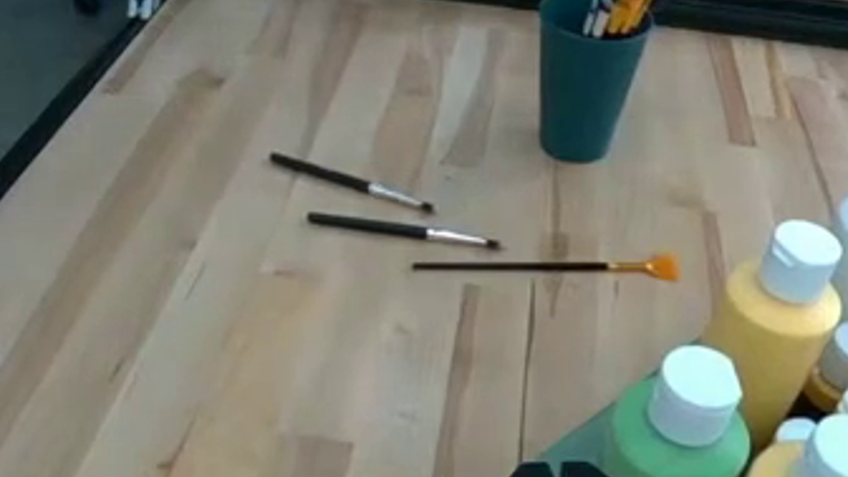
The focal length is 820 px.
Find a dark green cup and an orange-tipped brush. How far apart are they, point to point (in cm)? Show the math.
Dark green cup: at (586, 66), depth ≈ 56.2 cm
Orange-tipped brush: at (659, 266), depth ≈ 55.8 cm
Offset across the image ≈ 14.6 cm
Depth offset = 56.2 − 55.8 = 0.4 cm
Straight-line distance = √(offset across the image² + depth offset²) = √(14.6² + 0.4²) = 14.6 cm
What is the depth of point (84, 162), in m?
0.578
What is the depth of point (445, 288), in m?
0.525
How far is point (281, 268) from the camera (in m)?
0.524
